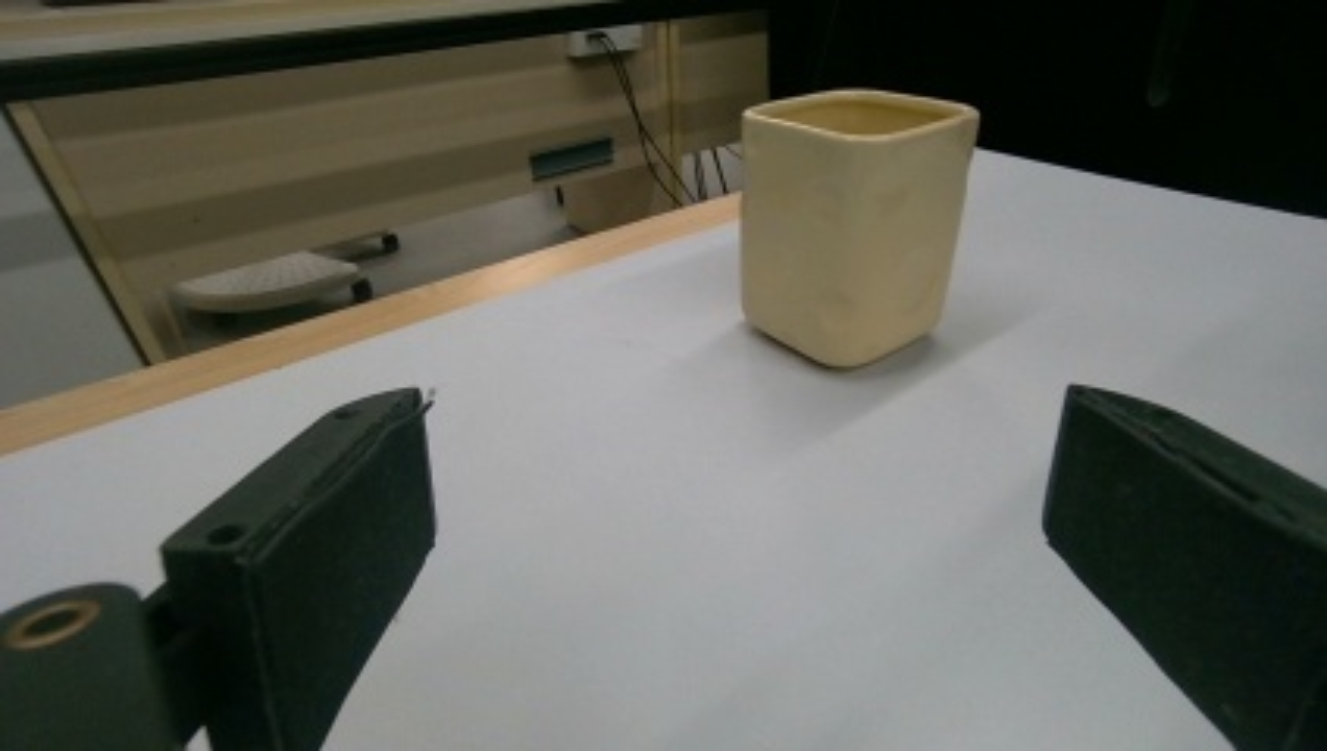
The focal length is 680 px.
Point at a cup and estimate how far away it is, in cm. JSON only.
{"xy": [852, 220], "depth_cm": 27.2}
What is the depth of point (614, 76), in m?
1.489
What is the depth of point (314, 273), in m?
1.734
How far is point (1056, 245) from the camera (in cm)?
43.4
